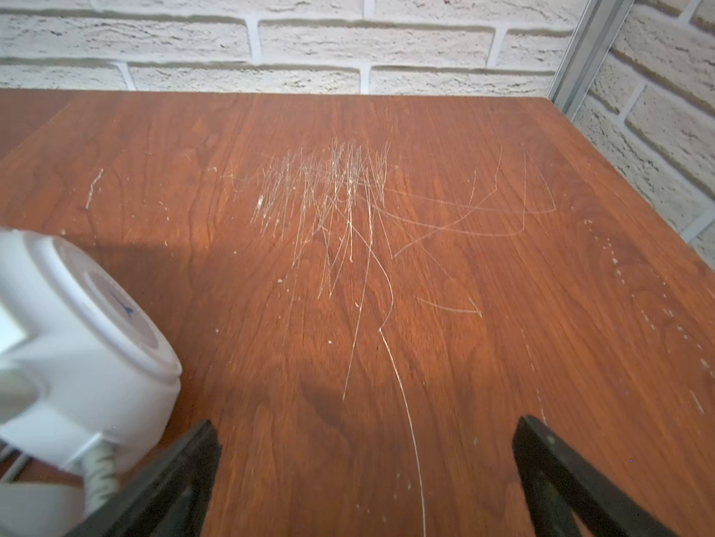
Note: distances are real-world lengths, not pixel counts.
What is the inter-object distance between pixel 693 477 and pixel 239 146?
38.6 centimetres

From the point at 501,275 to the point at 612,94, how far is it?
0.330 meters

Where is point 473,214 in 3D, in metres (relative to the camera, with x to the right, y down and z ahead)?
(0.099, -0.043, 0.252)

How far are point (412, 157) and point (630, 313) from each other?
8.32 inches

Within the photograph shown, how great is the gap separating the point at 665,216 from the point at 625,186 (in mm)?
71

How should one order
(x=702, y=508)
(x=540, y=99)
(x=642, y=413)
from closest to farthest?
(x=702, y=508) → (x=642, y=413) → (x=540, y=99)

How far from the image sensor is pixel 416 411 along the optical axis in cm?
15.9

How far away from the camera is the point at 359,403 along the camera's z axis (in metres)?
0.161

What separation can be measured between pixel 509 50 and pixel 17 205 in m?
0.545

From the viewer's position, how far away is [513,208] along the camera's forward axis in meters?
0.258

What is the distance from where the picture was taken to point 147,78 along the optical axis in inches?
15.78

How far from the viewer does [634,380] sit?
17.0 centimetres

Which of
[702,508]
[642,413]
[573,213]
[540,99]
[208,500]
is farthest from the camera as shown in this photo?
[540,99]

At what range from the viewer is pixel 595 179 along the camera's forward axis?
286 mm

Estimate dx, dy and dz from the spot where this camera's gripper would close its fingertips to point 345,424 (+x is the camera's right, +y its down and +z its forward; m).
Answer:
(-0.008, 0.025, 0.059)

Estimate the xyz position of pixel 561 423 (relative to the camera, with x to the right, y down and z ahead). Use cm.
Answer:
(10.7, 7.5, 15.6)

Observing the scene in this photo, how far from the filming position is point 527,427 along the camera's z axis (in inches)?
3.56

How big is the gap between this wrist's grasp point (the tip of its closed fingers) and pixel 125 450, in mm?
81

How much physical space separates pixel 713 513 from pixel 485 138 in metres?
0.308

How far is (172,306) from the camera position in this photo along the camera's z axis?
0.194 meters

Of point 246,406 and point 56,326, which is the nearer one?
point 56,326

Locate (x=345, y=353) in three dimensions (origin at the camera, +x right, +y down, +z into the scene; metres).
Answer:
(-0.007, 0.046, 0.177)

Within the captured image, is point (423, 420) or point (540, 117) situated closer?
point (423, 420)

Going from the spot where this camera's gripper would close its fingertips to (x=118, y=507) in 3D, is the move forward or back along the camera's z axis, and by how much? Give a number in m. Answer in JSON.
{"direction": "back", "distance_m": 0.033}

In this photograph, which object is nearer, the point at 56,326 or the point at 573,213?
the point at 56,326

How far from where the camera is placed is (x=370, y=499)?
0.137 metres

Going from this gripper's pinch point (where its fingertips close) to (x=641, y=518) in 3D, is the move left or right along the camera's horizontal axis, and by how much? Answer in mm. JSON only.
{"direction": "right", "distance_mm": 54}
